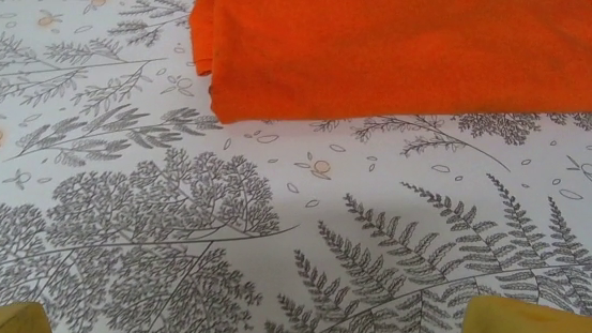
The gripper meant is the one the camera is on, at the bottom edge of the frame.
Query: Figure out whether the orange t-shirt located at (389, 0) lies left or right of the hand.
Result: The answer is right.
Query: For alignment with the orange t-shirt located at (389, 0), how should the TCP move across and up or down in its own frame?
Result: It's 83 millimetres right and 53 millimetres up.
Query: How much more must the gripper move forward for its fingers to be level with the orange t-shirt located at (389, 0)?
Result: 198 millimetres from the fingertips.
